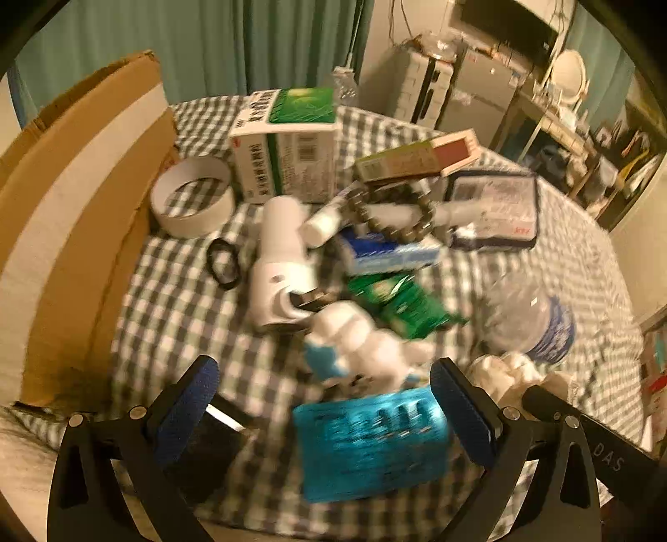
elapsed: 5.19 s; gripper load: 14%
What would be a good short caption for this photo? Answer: Gripper over a cluttered checked tablecloth
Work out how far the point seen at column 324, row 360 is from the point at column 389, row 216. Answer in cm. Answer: 11.3
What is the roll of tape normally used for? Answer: It is used for sticking things together or sealing packages.
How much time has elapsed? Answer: 5.19 s
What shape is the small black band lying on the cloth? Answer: It is a ring, roughly round with an open middle.
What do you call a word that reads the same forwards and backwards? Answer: It is called a palindrome.
